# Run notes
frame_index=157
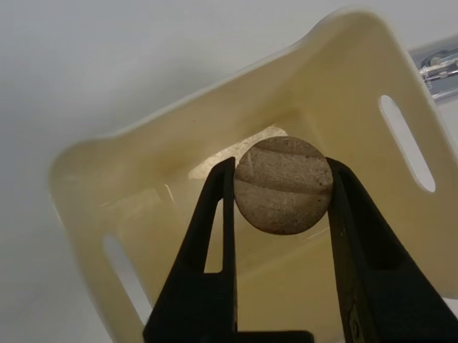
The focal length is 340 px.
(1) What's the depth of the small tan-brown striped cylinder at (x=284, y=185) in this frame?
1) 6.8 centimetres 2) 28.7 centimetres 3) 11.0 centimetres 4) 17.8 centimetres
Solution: 3) 11.0 centimetres
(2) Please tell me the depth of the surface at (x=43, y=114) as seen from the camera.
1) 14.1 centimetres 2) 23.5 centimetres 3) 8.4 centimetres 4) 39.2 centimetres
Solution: 2) 23.5 centimetres
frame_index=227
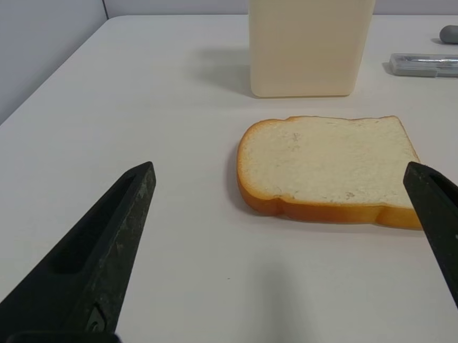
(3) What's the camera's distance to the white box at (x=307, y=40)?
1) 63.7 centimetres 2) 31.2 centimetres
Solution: 2) 31.2 centimetres
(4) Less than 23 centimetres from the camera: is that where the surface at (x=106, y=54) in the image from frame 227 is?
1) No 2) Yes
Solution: 1) No
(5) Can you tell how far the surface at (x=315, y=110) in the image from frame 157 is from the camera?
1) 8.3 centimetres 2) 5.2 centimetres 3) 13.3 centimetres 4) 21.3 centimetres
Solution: 4) 21.3 centimetres
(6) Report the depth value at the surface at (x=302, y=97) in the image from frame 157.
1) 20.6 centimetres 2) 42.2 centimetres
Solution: 1) 20.6 centimetres
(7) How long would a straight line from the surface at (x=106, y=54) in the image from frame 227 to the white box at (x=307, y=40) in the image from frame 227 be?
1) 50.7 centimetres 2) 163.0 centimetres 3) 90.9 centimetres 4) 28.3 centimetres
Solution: 4) 28.3 centimetres
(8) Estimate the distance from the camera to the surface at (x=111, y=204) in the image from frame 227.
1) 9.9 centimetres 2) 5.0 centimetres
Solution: 1) 9.9 centimetres
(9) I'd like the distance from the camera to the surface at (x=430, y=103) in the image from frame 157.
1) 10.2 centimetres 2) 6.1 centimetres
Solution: 1) 10.2 centimetres
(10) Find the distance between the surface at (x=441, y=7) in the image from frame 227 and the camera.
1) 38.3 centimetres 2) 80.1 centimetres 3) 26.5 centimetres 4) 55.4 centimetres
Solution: 4) 55.4 centimetres
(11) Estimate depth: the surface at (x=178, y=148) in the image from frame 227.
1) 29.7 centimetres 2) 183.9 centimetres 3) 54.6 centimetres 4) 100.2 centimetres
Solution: 1) 29.7 centimetres
